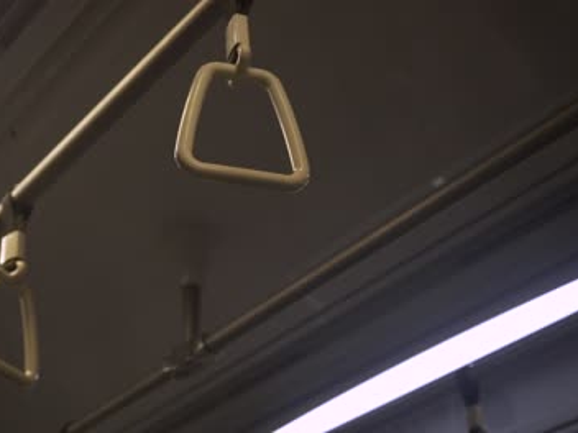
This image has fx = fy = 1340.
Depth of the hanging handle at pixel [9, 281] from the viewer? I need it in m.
1.527
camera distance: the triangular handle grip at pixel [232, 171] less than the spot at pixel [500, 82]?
Yes
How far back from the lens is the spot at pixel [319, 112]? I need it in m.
1.983
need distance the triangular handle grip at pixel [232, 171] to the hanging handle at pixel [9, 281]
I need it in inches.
15.5
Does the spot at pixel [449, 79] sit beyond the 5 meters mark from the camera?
No
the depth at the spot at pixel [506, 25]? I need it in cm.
181.2
